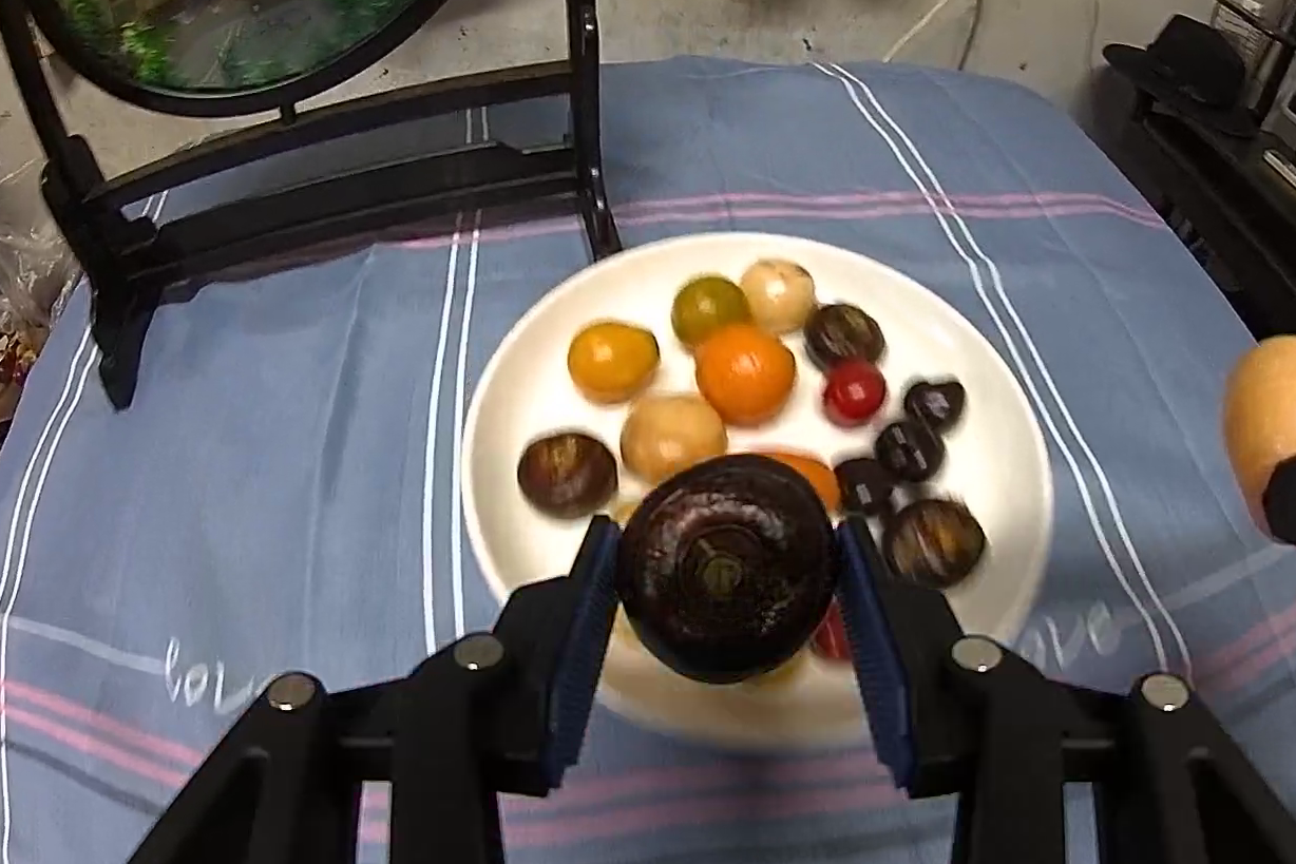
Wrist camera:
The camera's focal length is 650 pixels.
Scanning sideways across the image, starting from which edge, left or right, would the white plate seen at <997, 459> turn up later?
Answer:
left
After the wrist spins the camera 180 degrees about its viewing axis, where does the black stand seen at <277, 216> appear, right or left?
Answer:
right
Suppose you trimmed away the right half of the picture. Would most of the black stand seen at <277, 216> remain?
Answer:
yes
